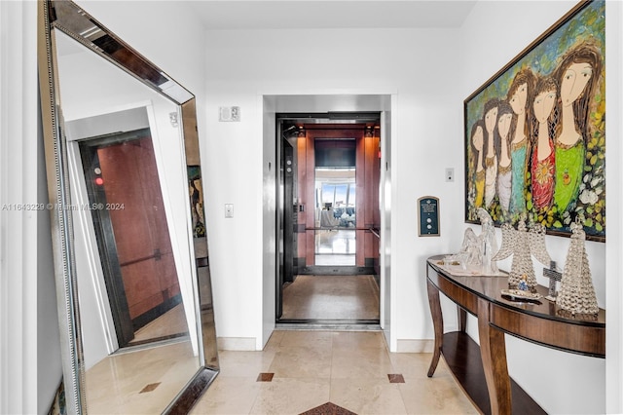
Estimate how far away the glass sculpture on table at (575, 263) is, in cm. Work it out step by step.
Endpoints: (573, 222), (589, 315)
Actual size ≈ 34.1 cm
Size in the image = √((589 − 573)² + (315 − 222)²) = 94 px
Focal length ≈ 310 px
Distance = focal length × actual size ÷ size in the image = 310 × 34.1 ÷ 94 = 112.5 cm
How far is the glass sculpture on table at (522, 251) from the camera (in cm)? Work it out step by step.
Endpoints: (521, 214), (521, 279)
Actual size ≈ 30.8 cm
Size in the image = 279 − 214 = 65 px
Distance = focal length × actual size ÷ size in the image = 310 × 30.8 ÷ 65 = 146.9 cm
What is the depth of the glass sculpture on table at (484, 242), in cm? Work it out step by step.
Endpoints: (481, 207), (481, 274)
Actual size ≈ 38.5 cm
Size in the image = 274 − 207 = 67 px
Distance = focal length × actual size ÷ size in the image = 310 × 38.5 ÷ 67 = 178.1 cm
